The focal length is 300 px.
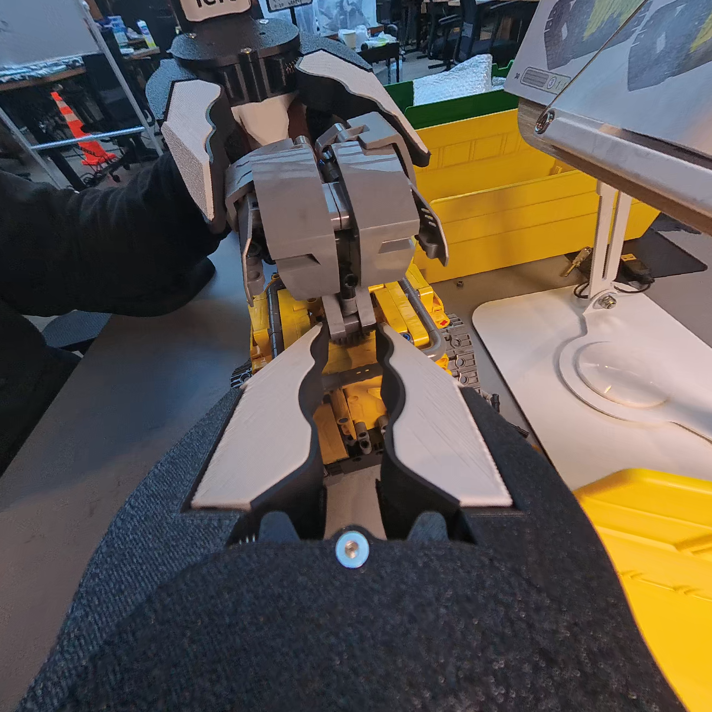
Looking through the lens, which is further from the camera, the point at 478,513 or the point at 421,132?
the point at 421,132

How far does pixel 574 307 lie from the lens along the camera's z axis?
29.7cm

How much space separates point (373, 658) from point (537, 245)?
392 millimetres

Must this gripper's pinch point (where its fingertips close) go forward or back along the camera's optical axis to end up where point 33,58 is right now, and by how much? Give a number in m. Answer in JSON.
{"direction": "forward", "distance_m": 1.802}

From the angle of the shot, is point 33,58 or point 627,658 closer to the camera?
point 627,658

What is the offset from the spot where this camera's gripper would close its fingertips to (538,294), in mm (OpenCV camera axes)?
(192, -50, 161)

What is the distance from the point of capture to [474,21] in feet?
7.84

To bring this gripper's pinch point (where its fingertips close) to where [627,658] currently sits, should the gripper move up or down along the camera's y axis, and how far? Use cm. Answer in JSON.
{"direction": "down", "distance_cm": 5.8}

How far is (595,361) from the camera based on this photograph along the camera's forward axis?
0.810 ft

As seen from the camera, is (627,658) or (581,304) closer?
(627,658)

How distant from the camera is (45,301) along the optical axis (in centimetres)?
31.5

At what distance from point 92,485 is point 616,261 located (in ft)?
1.53

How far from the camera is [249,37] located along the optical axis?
0.17 meters

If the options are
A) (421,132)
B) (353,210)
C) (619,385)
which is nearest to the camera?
(353,210)

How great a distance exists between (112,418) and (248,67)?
305mm

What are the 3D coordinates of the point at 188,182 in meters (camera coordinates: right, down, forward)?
(-0.070, -0.073, 0.125)

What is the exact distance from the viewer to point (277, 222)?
0.331 feet

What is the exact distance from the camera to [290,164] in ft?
0.35

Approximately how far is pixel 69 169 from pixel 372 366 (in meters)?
3.99

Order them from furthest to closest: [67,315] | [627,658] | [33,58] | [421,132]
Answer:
[33,58], [67,315], [421,132], [627,658]

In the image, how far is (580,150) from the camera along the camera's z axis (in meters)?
0.16

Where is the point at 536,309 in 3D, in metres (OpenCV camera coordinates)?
(0.182, -0.047, 0.302)

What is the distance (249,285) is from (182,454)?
6.6cm

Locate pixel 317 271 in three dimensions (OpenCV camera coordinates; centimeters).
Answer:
(-1.4, -3.2, 11.3)

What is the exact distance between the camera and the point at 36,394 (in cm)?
30.2

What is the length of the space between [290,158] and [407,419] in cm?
10.0

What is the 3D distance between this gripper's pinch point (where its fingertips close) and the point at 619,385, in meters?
0.22
